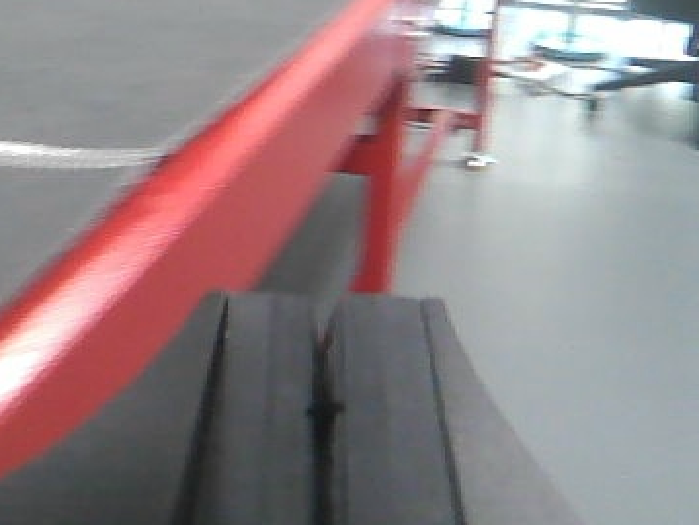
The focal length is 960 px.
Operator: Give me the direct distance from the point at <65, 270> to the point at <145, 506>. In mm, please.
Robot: About 334 millimeters.
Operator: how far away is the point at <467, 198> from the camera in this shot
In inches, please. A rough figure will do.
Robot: About 102 inches.
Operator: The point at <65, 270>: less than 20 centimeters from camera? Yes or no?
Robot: No.
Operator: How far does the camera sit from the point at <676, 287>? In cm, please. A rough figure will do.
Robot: About 221 centimeters.
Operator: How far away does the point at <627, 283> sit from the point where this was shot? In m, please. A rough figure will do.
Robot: About 2.21 meters.
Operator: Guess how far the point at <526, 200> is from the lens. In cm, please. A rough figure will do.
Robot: About 258 centimeters.
